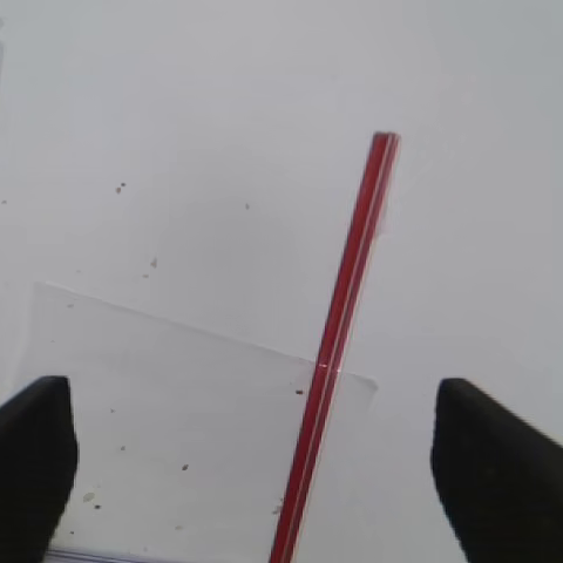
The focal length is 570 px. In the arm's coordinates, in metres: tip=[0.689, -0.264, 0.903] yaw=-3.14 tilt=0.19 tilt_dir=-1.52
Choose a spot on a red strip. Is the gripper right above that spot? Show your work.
Red strip: pixel (373, 190)
Going straight down, the gripper lands at: (255, 284)
Error right in the picture: about 0.049 m
Error up in the picture: about 0.041 m
Picture right, in the arm's axes = (cos(yaw), sin(yaw)) = (cos(-3.14), sin(-3.14)) = (-1.000, -0.002)
Picture up, in the arm's axes = (-sin(yaw), cos(yaw)) = (0.002, -1.000)
Move = error right * picture right + error up * picture up = 0.049 * (-1.000, -0.002) + 0.041 * (0.002, -1.000) = (-0.049, -0.041) m
Goal = tip + move = (0.689, -0.264) + (-0.049, -0.041) = (0.640, -0.305) m
Distance to move = sqrt((-0.049)^2 + (-0.041)^2) = 0.064 m
Lined up (within 0.02 m)? 0.064 >= 0.02, so no
